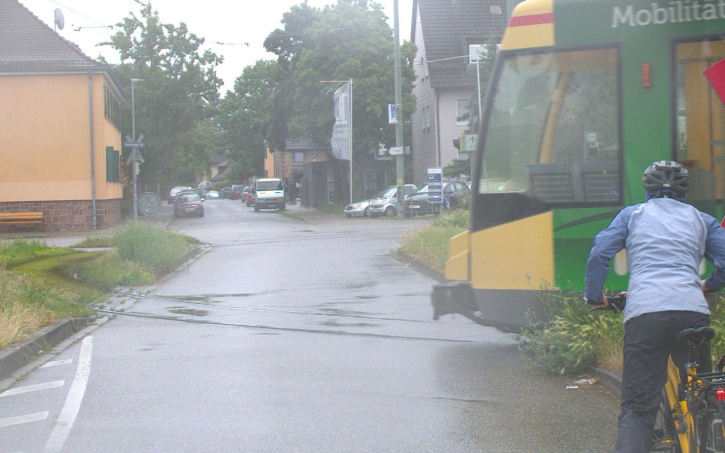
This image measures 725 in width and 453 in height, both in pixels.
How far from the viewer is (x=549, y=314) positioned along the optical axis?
12877 millimetres

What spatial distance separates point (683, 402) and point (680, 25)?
5.95 m

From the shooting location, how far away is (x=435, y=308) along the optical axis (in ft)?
46.6

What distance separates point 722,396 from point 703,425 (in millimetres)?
417

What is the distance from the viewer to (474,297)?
13292mm

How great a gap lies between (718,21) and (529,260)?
7.91ft

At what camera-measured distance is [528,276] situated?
13.0m

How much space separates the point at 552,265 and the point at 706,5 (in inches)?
92.9

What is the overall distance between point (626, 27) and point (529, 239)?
1857mm

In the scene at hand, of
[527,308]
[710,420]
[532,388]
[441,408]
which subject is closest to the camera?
[710,420]

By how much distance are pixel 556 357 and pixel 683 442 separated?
202 inches

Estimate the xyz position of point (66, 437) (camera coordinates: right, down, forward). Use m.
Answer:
(-1.71, 1.21, 9.28)

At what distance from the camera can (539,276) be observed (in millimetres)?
12911

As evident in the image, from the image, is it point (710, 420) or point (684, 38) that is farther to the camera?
point (684, 38)

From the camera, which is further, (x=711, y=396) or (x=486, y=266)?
(x=486, y=266)

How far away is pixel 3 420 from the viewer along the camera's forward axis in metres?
10.4

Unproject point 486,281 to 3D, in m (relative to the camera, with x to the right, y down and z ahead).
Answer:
(1.02, 0.46, 13.28)

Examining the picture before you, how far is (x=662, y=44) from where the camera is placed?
12.3m

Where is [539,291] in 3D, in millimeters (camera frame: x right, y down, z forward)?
(1423, 519, 12901)

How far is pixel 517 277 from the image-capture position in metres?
13.1

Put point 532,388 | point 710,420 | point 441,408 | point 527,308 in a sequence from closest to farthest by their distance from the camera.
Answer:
point 710,420 → point 441,408 → point 532,388 → point 527,308

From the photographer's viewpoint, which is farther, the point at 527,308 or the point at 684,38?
the point at 527,308

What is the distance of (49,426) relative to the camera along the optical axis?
8926mm
